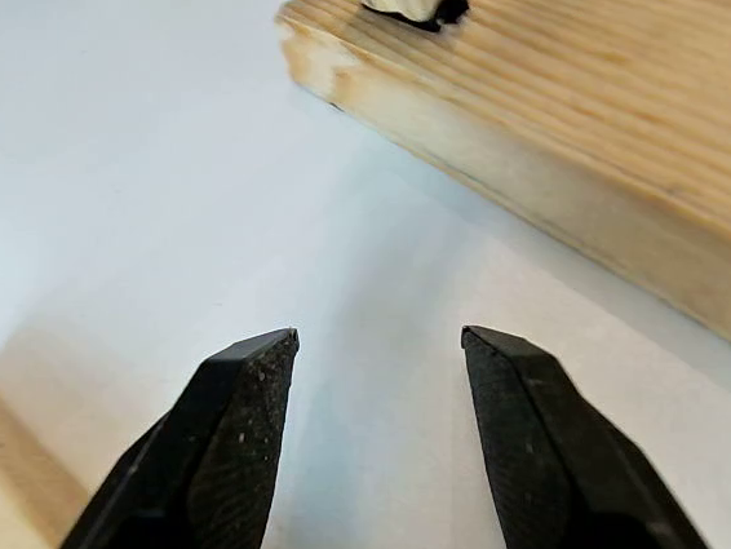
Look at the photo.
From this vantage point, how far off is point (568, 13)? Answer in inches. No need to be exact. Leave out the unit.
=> 5
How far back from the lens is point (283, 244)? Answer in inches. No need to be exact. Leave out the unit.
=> 6
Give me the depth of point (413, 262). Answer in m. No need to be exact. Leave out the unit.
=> 0.13
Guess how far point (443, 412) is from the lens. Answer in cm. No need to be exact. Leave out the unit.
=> 10
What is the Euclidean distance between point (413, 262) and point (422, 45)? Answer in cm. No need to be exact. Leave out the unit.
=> 7
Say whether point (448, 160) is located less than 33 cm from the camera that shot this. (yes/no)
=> Yes.
